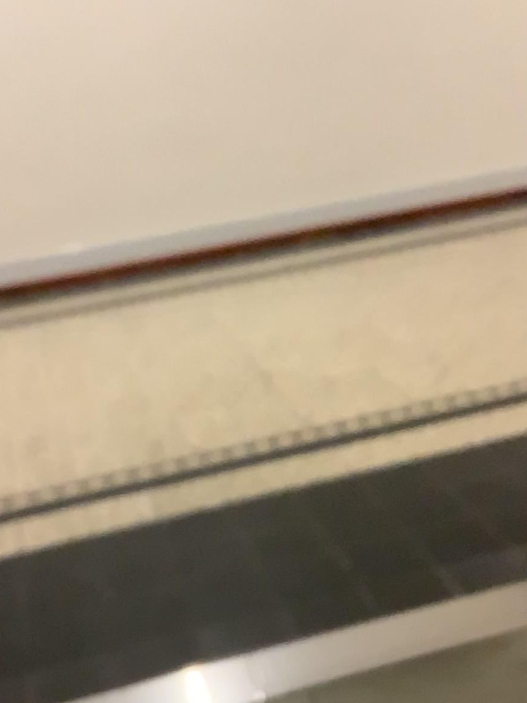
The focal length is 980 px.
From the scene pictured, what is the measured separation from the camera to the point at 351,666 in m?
2.07

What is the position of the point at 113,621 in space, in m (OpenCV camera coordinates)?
(-0.37, 0.66, 2.36)

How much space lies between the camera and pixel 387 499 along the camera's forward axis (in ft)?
9.15

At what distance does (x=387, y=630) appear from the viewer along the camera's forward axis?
7.13ft

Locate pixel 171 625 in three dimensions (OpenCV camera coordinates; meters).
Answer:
(-0.22, 0.66, 2.31)

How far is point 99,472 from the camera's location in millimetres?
3207

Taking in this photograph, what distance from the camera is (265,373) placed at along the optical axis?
3.92 metres

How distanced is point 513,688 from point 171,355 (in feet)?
8.53

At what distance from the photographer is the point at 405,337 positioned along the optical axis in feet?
13.5

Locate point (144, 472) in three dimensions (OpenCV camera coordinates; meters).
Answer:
(-0.39, 0.40, 3.17)

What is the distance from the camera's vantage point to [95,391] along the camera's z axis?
396 cm

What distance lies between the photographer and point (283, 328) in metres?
4.44

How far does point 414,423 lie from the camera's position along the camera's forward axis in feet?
10.8
